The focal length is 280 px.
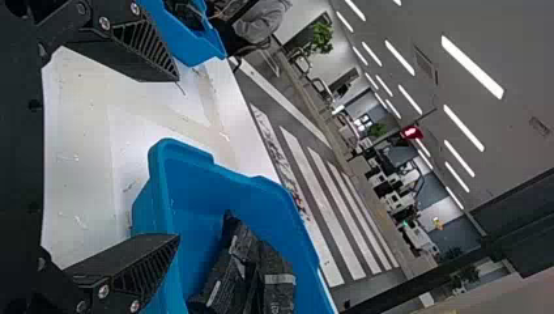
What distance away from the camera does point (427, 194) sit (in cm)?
891.4

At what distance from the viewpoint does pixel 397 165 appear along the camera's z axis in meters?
8.567

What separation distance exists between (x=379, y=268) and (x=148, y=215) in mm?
4643

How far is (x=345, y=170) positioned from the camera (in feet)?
22.542

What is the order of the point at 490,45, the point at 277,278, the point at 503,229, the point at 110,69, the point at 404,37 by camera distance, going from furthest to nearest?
the point at 404,37 → the point at 490,45 → the point at 503,229 → the point at 110,69 → the point at 277,278

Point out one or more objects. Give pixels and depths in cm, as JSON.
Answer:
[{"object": "glowing red light", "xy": [410, 132], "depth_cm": 661.7}]

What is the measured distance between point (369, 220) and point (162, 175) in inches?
241.51

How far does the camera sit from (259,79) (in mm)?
4800

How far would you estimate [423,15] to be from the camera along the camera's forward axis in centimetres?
434.9

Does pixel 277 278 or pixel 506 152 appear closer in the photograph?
pixel 277 278

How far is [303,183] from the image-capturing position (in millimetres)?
3526

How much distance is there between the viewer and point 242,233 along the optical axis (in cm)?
32.5

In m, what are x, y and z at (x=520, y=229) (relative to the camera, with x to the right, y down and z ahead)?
(1.046, 0.323, 1.230)

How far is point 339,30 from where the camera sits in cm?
737.6

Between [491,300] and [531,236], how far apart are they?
83.6 centimetres

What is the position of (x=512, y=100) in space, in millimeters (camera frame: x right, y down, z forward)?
(2985, -718, 3629)

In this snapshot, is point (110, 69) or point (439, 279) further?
point (439, 279)

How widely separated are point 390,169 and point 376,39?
3810mm
